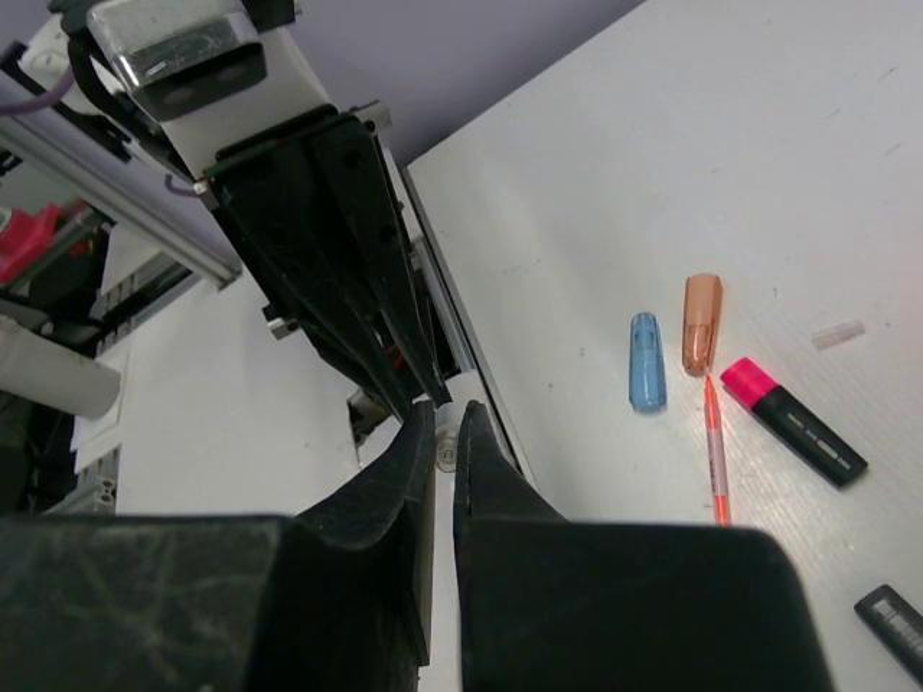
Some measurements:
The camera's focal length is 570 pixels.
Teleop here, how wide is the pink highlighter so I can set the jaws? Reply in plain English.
Measured across, the pink highlighter comes to 2.7 centimeters.
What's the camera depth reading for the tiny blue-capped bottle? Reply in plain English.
The camera is separated from the tiny blue-capped bottle by 44.9 centimeters.
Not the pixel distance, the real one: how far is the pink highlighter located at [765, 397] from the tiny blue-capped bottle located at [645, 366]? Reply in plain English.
As the crow flies, the pink highlighter located at [765, 397] to the tiny blue-capped bottle located at [645, 366] is 9.0 centimeters.
